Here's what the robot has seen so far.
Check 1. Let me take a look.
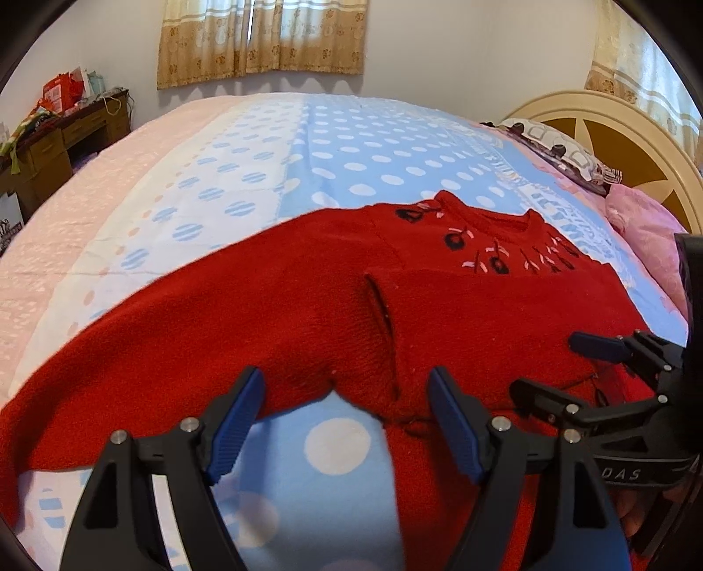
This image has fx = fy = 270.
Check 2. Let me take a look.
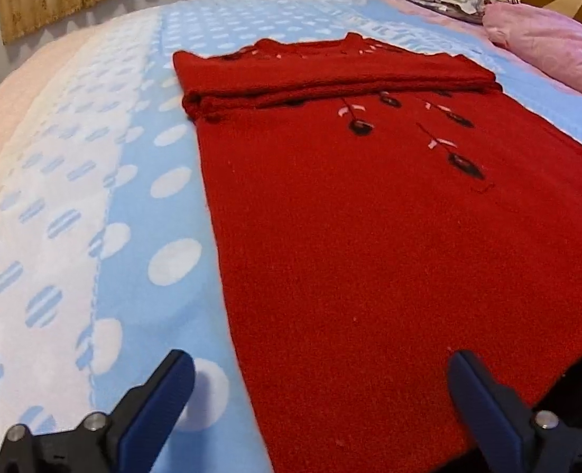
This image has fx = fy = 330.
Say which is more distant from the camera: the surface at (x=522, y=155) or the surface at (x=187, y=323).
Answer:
The surface at (x=522, y=155).
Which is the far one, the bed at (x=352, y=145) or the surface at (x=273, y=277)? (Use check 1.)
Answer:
The bed at (x=352, y=145).
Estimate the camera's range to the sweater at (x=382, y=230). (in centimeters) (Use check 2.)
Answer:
Approx. 15.2 cm.
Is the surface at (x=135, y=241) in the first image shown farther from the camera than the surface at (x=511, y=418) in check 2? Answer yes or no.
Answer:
Yes.
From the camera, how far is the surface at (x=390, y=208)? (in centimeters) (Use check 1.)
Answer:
Approx. 25.3 cm.
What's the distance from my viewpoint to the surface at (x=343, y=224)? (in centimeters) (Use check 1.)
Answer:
Approx. 22.0 cm.
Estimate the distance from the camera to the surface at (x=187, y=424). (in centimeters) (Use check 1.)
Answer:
Approx. 6.9 cm.
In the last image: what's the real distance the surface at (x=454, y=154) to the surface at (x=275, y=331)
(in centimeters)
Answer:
Approx. 17.3 cm.
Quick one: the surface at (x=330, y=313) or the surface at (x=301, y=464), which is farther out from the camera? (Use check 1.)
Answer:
The surface at (x=330, y=313).
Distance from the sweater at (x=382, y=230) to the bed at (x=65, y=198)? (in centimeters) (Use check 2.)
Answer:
Approx. 23.2 cm.
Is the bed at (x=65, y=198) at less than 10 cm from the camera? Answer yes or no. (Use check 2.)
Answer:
No.
